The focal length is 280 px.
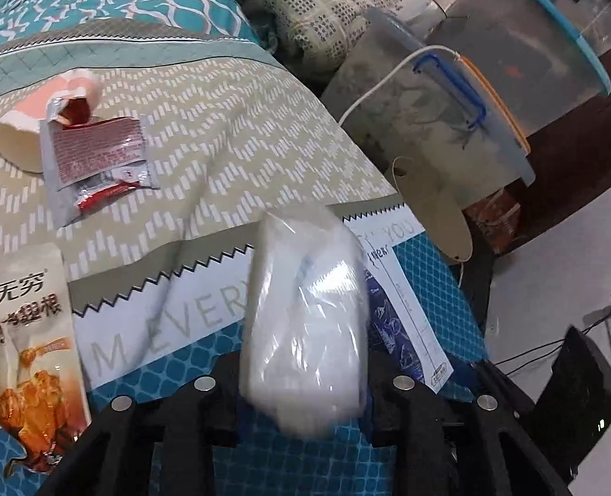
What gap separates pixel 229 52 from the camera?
0.340 metres

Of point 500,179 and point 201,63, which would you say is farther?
point 500,179

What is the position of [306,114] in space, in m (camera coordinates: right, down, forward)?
(0.002, -0.185, 0.361)

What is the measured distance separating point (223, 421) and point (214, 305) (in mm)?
105

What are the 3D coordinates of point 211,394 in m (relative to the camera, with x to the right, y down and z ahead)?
(-0.027, 0.042, 0.070)

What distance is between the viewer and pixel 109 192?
15.4 centimetres

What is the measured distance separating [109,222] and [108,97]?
6.47 inches

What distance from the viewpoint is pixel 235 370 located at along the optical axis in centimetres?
8.3

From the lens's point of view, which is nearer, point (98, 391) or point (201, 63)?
point (98, 391)

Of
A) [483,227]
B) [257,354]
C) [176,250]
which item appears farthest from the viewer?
[483,227]

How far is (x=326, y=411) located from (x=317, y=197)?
0.222 m

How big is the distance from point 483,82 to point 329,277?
1.652 feet

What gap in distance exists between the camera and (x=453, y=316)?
28.8 centimetres

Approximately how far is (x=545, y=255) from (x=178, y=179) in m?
1.277

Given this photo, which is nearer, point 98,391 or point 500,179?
point 98,391

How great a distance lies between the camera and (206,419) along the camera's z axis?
6.3 cm

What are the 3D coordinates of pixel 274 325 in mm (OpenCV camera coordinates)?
(-9, 21, 74)

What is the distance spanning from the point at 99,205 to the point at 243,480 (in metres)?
0.193

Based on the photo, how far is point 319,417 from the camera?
65 mm

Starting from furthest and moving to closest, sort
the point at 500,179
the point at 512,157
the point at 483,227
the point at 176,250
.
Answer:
the point at 483,227 → the point at 500,179 → the point at 512,157 → the point at 176,250

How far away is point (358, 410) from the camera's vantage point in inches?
2.63

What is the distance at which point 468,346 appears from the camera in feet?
0.913

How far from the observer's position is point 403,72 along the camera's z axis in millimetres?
432
